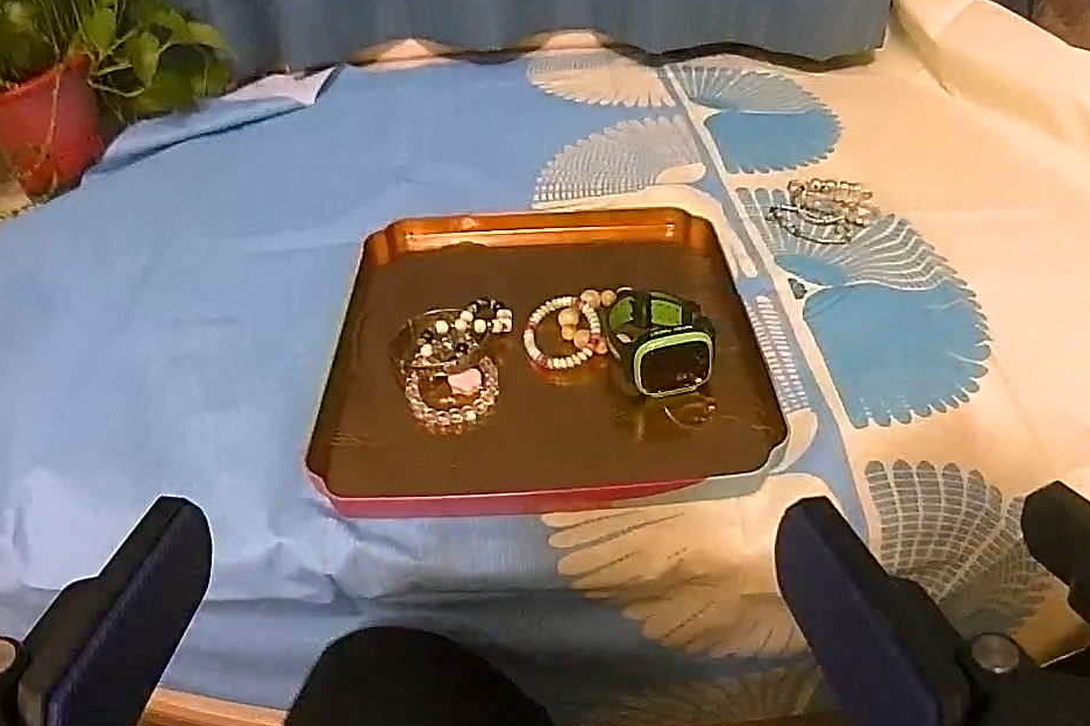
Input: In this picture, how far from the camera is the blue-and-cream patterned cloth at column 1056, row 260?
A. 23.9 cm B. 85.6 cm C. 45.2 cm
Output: C.
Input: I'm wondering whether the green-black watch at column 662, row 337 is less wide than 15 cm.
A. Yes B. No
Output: A.
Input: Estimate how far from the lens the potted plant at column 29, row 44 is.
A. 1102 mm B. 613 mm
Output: B.
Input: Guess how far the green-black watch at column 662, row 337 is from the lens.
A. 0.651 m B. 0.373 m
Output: B.
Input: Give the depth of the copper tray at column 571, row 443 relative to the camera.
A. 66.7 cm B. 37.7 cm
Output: B.
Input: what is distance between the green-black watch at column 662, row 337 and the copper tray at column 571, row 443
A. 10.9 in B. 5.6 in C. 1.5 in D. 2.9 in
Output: D.
